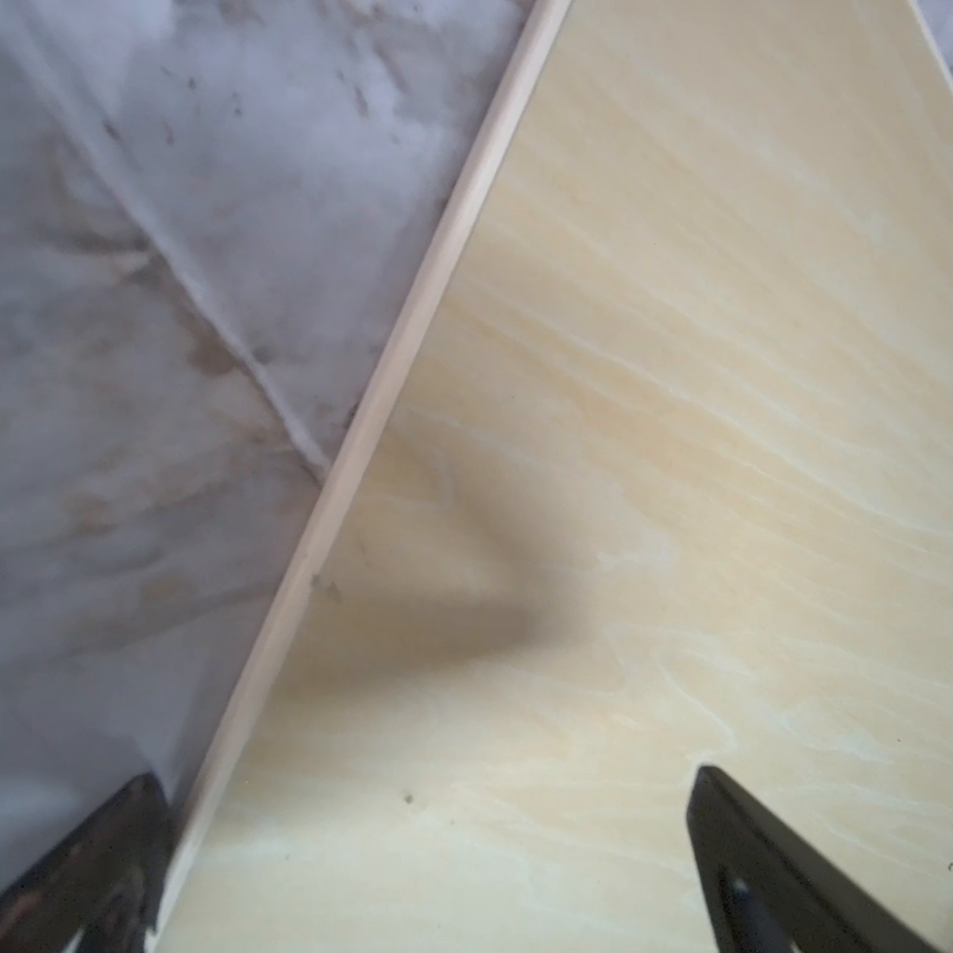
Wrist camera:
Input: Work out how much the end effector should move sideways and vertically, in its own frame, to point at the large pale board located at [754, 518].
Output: right by 8 centimeters / up by 2 centimeters
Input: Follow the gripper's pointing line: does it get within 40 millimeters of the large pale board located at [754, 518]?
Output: no
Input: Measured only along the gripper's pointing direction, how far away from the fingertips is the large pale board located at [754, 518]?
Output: approximately 6 centimeters
